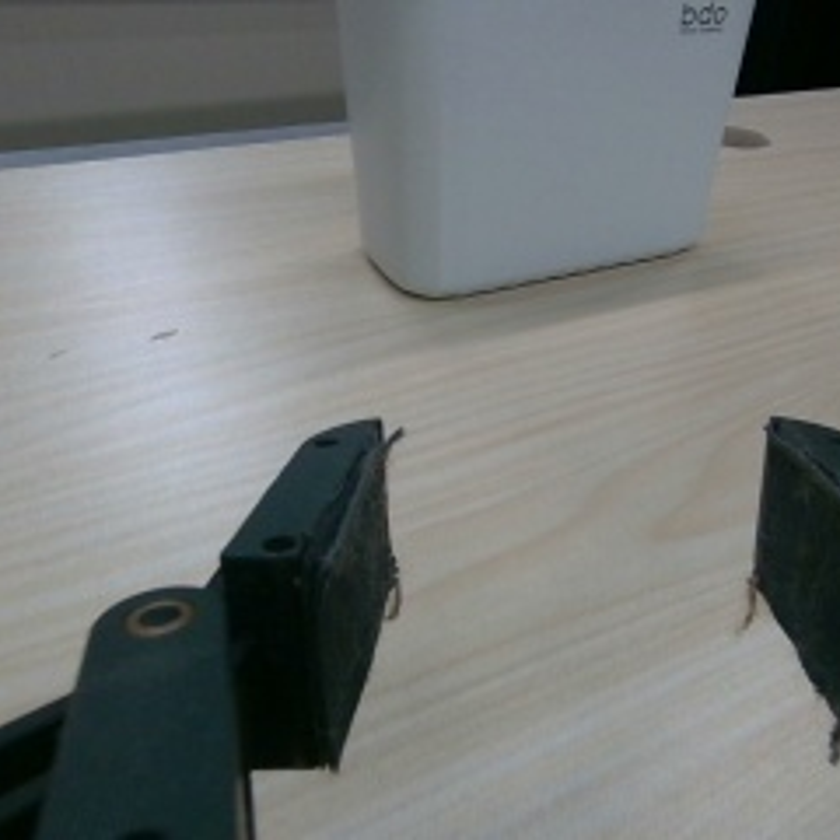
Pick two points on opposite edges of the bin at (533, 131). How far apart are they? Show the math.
Actual span ≈ 14.4 cm
Opposite edges: (351, 148), (719, 148)
Apparent span = 719 - 351 = 368 px
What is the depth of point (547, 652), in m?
0.161
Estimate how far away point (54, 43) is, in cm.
131.4
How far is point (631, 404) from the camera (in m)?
0.238
